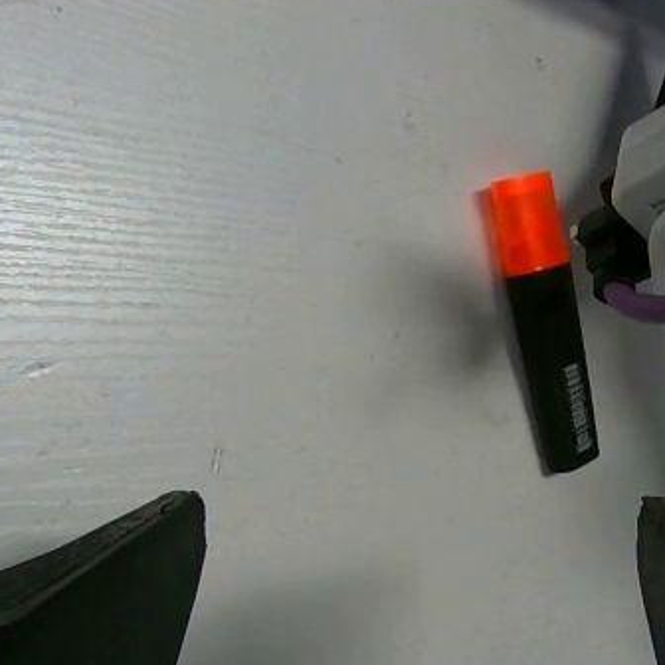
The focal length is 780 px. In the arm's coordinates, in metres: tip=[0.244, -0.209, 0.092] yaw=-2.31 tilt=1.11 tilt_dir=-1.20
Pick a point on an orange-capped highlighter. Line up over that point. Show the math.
Orange-capped highlighter: at (531, 240)
Spot straight below the gripper: (227, 497)
Error right in the image ≈ 0.100 m
Error up in the image ≈ 0.085 m
Image right, in the arm's axes = (cos(yaw), sin(yaw)) = (cos(-2.31), sin(-2.31)) = (-0.674, -0.739)
Image up, in the arm's axes = (-sin(yaw), cos(yaw)) = (0.739, -0.674)
Move = error right * image right + error up * image up = 0.100 * (-0.674, -0.739) + 0.085 * (0.739, -0.674) = (-0.005, -0.131) m
New position = tip + move = (0.244, -0.209) + (-0.005, -0.131) = (0.239, -0.340) m
Distance to move = sqrt((-0.005)^2 + (-0.131)^2) = 0.131 m
Already lined up (within 0.02 m)? 0.131 >= 0.02, so no
